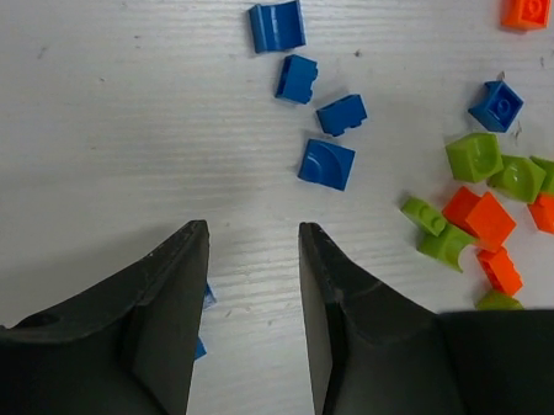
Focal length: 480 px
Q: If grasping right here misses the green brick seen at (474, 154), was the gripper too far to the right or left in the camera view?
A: Left.
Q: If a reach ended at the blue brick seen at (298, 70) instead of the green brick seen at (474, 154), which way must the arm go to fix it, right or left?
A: Right.
